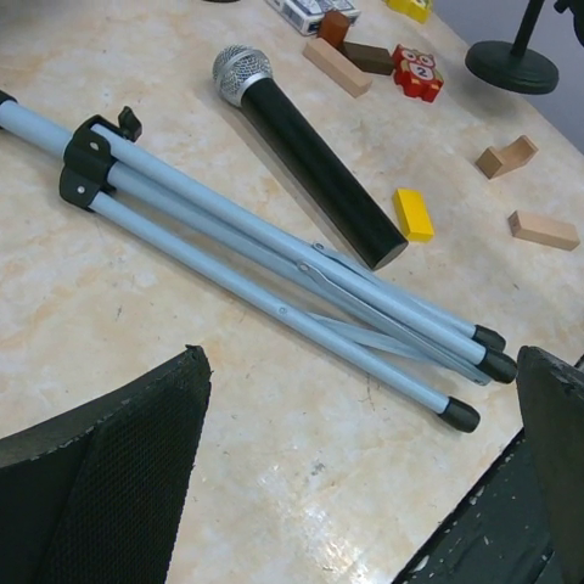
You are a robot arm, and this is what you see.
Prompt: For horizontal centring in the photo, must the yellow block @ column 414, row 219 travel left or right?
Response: left

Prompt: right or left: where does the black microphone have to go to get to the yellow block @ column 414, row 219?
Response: right

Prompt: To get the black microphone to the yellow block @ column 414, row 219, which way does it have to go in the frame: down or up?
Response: down

